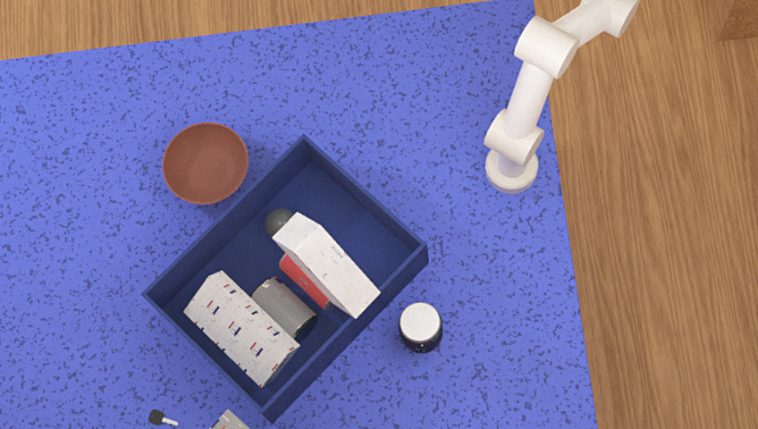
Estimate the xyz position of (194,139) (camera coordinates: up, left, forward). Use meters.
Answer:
(0.139, 0.343, 2.423)

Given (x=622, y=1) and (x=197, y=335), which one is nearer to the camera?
(x=622, y=1)

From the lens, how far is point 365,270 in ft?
7.688

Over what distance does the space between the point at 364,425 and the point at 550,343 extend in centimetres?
35.5

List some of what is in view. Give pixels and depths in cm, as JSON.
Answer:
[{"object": "jar", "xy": [420, 327], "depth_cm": 221.2}, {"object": "bowl", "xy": [205, 163], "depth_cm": 242.6}]

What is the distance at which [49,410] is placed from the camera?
7.579 feet

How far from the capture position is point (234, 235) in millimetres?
2373

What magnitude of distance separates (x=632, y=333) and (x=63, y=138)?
4.663 ft

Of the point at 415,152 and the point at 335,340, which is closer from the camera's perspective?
the point at 335,340

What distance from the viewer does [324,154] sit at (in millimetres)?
2290

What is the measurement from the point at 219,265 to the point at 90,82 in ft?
1.488

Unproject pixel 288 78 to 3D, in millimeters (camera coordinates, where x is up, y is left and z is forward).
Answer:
(258, 172, 2470)

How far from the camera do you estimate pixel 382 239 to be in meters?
2.358

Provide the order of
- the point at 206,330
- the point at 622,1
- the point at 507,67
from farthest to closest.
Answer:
1. the point at 507,67
2. the point at 206,330
3. the point at 622,1

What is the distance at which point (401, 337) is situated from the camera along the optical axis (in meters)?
2.252

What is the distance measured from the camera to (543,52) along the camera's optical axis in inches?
79.60

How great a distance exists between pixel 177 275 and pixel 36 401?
13.44 inches

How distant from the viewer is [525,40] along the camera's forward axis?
2.029 metres
